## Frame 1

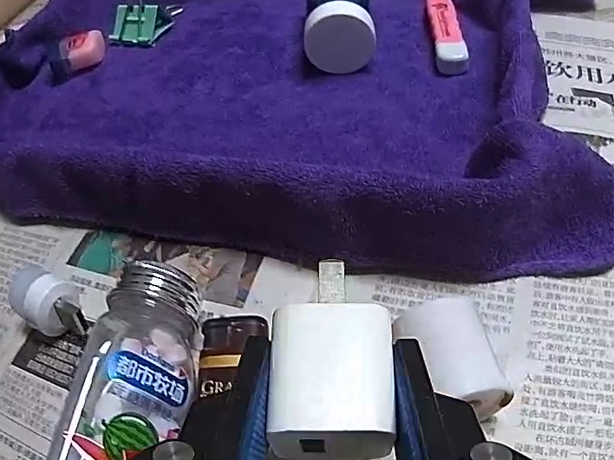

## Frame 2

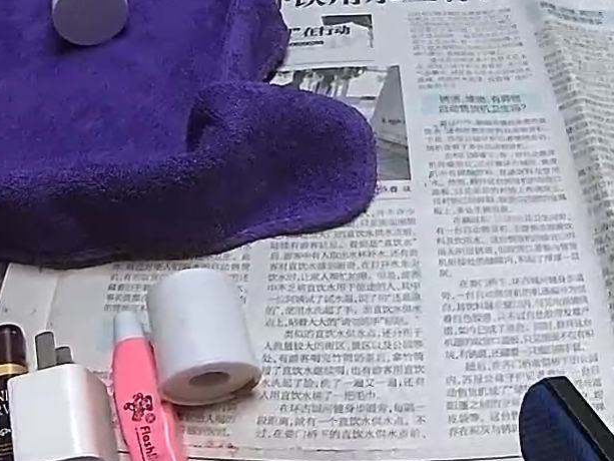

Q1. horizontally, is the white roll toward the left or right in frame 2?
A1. Left

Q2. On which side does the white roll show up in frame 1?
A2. Right

